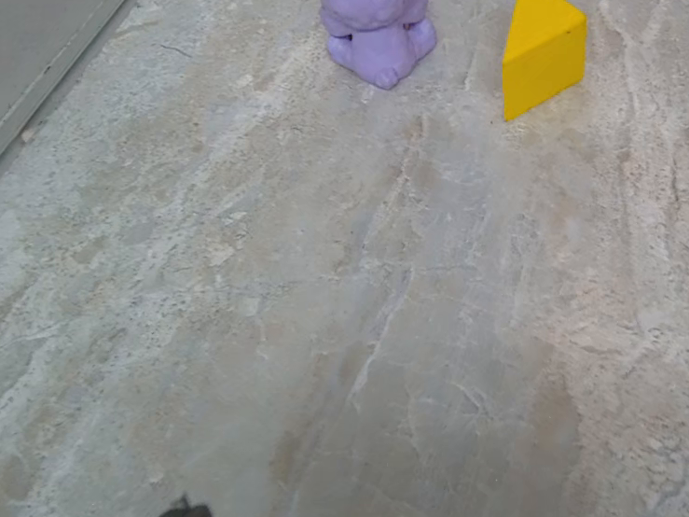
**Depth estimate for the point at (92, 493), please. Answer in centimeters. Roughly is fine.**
approx. 20 centimeters

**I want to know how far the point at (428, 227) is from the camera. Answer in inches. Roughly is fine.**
approx. 9 inches

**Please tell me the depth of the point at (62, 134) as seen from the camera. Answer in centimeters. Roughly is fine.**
approx. 29 centimeters

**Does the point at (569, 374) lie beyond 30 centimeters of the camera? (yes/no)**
no

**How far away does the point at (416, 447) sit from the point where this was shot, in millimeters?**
approx. 180 millimeters

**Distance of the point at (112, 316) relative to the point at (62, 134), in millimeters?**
approx. 98 millimeters

